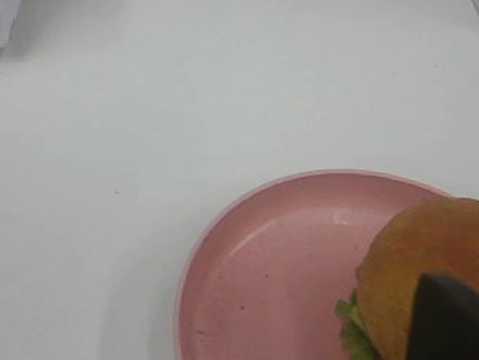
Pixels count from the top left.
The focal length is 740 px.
**You're trying to reach the burger. Move left or right? Format: JSON**
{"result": "right"}

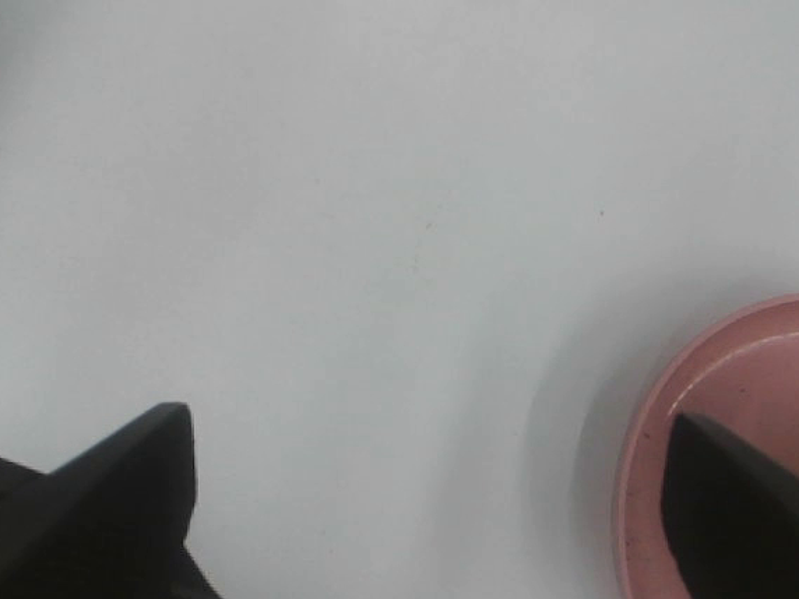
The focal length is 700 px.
**You're trying to reach the round pink plate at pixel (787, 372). Move left or right? Format: JSON**
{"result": "right"}

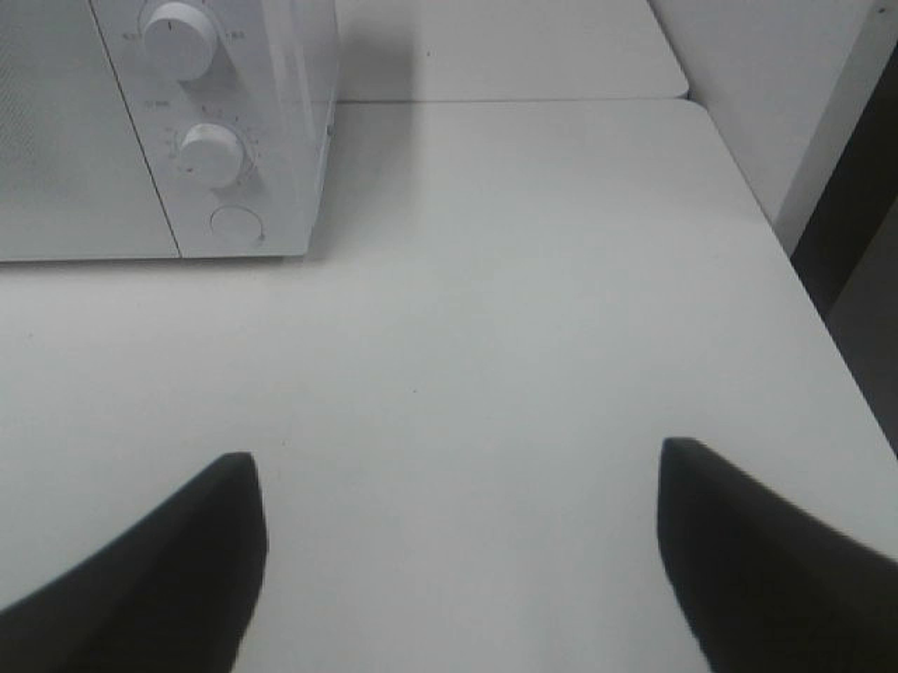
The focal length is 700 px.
**You're trying to reach the knob at pixel (213, 154). Move left or right? Format: JSON**
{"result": "left"}

